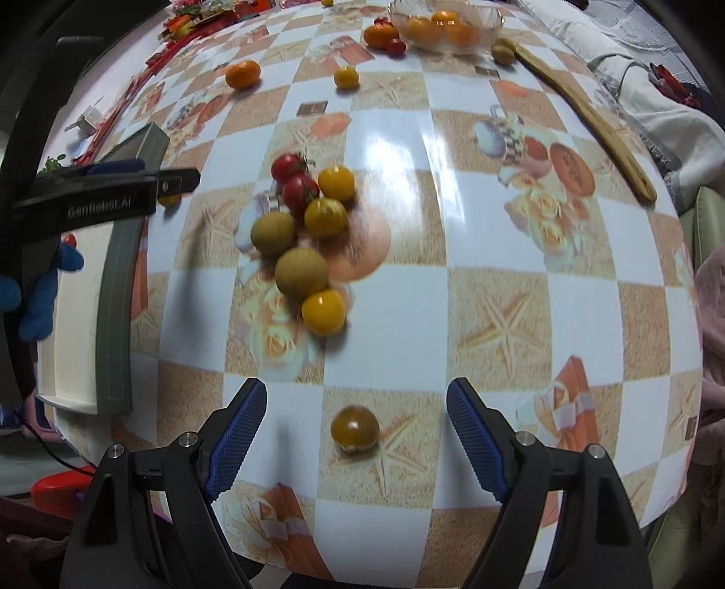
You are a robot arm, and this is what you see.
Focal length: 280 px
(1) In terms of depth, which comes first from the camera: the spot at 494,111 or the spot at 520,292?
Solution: the spot at 520,292
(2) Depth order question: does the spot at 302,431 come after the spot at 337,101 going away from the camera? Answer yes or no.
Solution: no
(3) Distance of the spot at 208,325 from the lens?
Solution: roughly 16.2 centimeters
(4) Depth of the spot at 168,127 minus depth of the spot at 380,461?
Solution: roughly 10.1 centimeters
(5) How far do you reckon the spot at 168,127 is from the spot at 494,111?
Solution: roughly 35.5 centimeters
